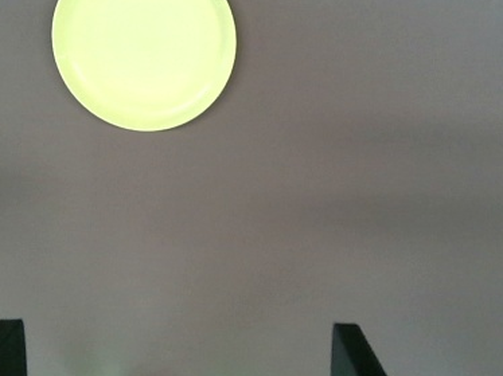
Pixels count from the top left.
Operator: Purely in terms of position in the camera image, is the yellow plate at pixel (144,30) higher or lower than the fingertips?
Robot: higher
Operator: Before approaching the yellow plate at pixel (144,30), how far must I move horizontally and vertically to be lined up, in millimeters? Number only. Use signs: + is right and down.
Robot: [-61, -136]
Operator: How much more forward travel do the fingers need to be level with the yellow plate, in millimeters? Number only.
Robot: 387
